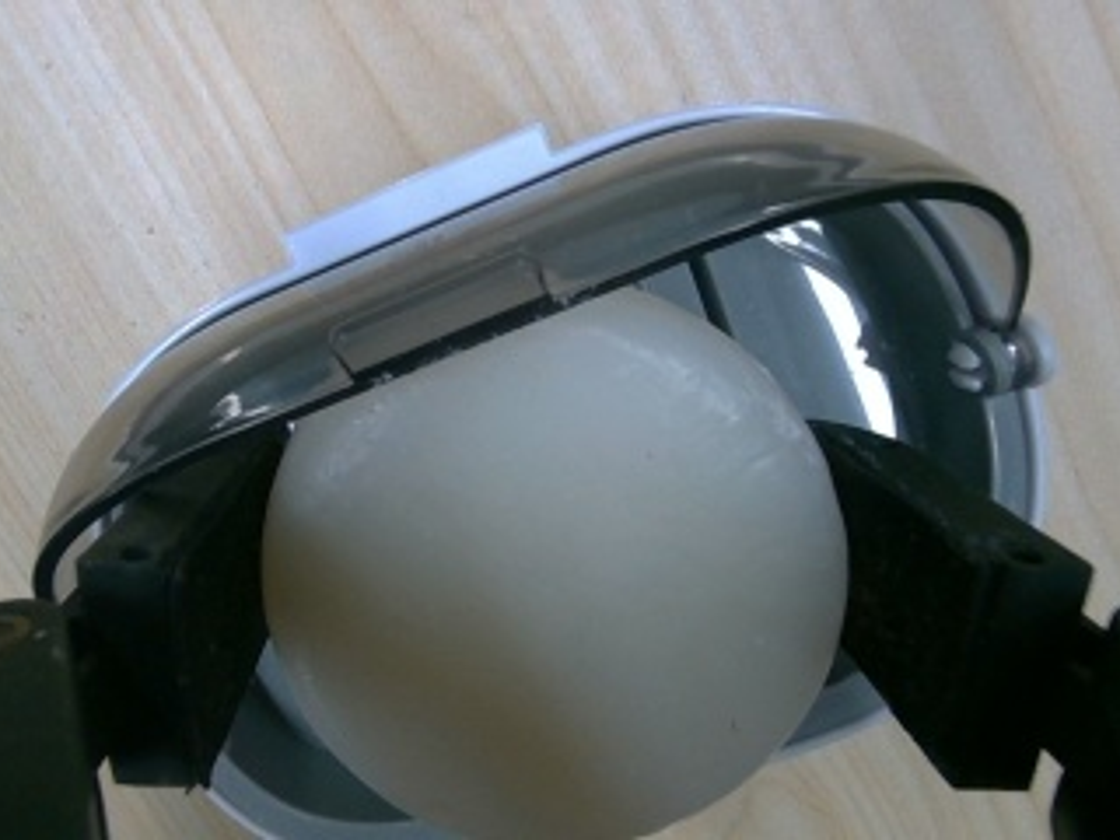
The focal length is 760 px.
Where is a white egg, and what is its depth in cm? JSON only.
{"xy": [554, 547], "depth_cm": 7.7}
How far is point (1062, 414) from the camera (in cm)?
14.3
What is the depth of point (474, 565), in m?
0.078
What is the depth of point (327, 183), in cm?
13.9
